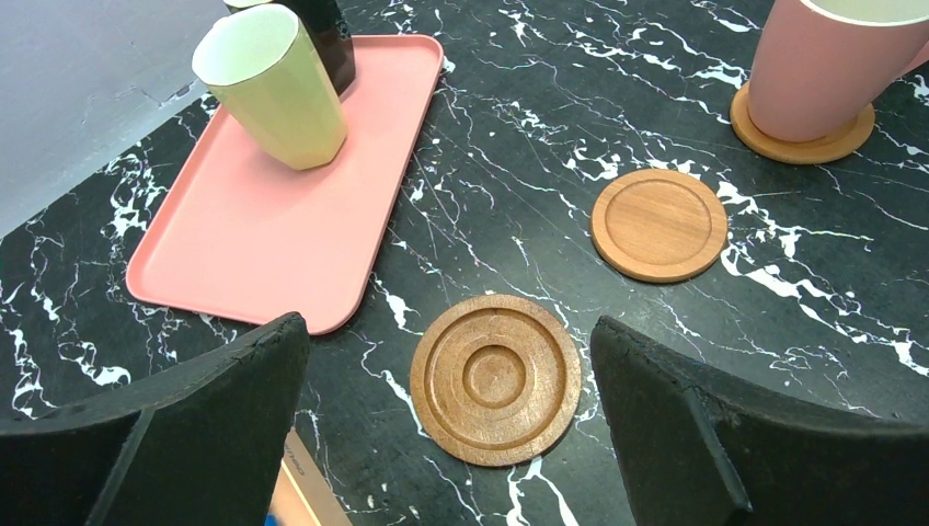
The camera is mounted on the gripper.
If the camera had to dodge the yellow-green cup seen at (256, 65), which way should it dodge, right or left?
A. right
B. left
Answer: A
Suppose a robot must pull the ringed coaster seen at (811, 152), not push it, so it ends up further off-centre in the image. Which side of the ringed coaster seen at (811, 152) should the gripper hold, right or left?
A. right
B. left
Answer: A
